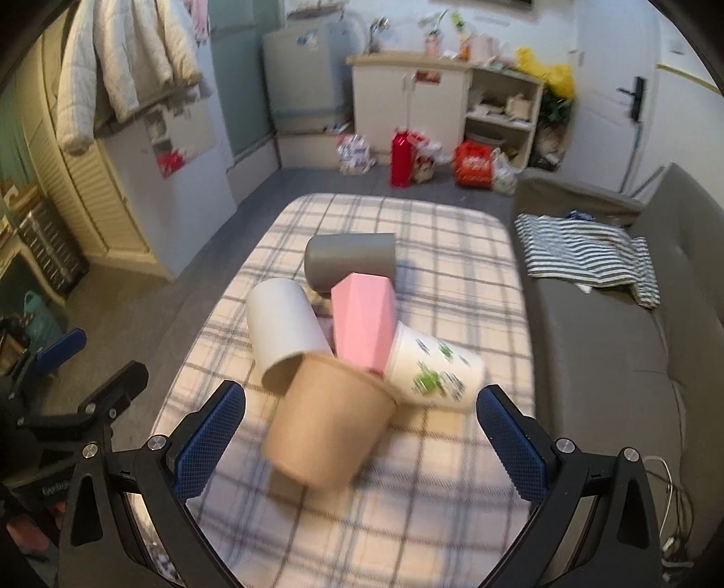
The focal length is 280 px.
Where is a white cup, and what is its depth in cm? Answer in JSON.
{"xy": [287, 326], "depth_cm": 23.4}
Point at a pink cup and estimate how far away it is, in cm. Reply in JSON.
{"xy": [362, 324], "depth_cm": 24.6}
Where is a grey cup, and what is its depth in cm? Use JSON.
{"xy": [350, 262], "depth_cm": 30.3}
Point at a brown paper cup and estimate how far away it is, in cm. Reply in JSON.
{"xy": [327, 418], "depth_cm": 17.5}
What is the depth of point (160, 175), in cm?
87.5
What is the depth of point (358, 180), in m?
1.641
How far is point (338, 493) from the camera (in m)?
0.200
